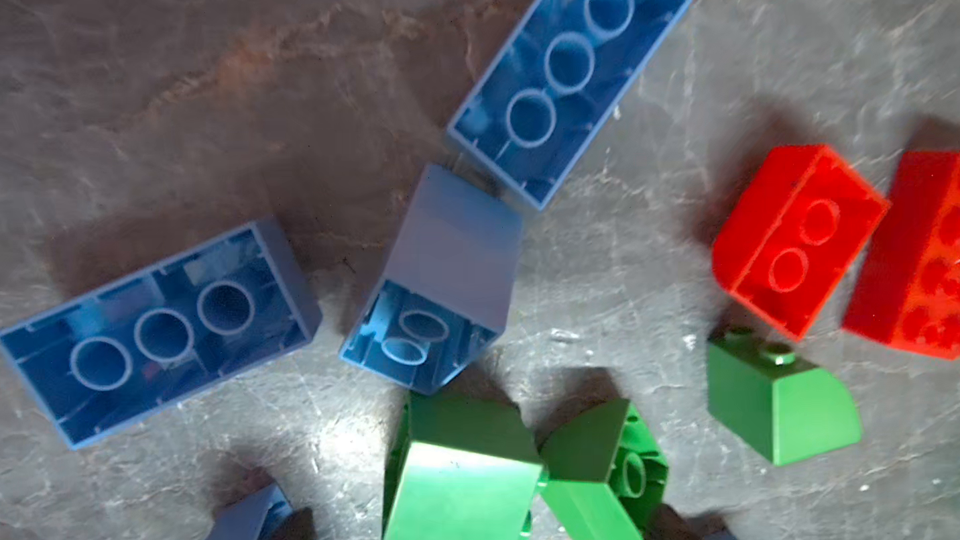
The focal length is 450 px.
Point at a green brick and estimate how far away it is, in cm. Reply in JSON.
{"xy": [607, 466], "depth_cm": 13.8}
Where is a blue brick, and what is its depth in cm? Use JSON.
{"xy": [218, 309], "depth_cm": 11.7}
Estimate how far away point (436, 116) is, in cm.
13.4
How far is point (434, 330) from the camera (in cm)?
12.3
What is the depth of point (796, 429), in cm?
14.4
